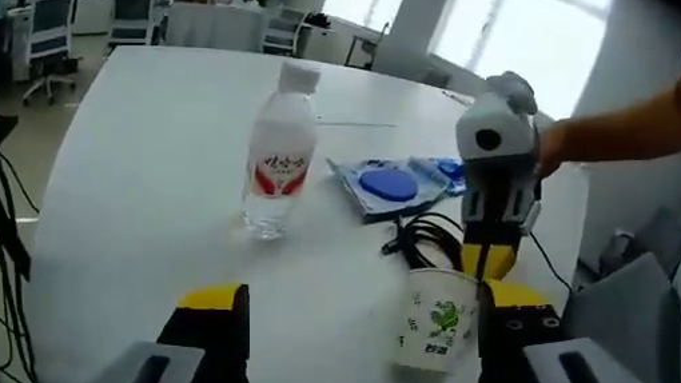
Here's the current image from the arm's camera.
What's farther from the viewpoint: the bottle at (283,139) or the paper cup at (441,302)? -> The bottle.
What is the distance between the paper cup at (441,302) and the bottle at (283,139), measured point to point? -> 7.0 in.
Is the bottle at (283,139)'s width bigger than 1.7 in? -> Yes.
